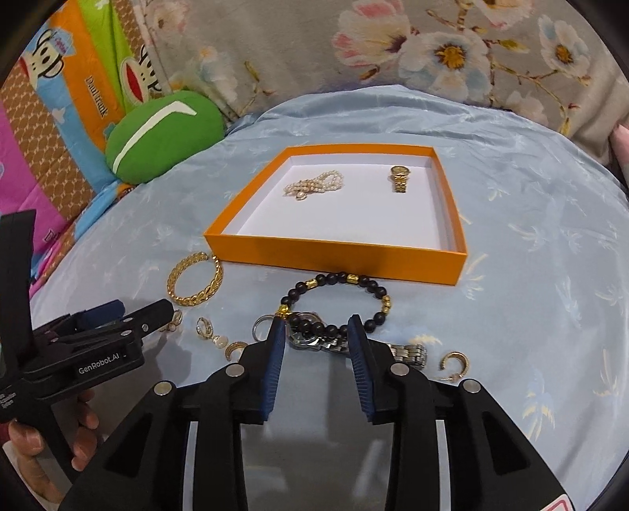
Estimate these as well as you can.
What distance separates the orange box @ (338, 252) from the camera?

about 6.5 inches

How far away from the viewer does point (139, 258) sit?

about 9.9 inches

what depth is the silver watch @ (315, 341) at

about 5.6 inches

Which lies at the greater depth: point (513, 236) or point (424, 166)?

point (424, 166)

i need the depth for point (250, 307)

about 6.9 inches

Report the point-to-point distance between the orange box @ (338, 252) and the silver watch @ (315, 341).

about 2.4 inches

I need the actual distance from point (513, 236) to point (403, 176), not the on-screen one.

about 5.5 inches

